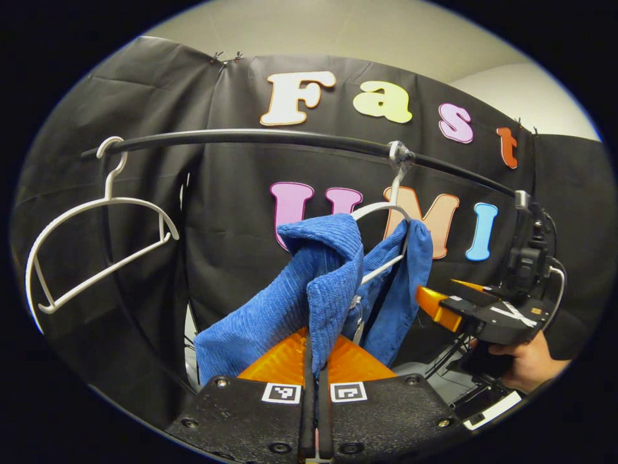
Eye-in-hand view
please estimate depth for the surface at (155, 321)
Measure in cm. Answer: Around 47.4 centimetres
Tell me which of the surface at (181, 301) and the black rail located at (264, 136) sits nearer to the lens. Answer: The black rail located at (264, 136)
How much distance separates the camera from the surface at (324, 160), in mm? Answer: Around 636 millimetres
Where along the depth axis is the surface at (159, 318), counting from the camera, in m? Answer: Around 0.499 metres
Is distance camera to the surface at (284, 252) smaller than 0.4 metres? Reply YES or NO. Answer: NO
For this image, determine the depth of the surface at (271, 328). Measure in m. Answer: Around 0.115 metres
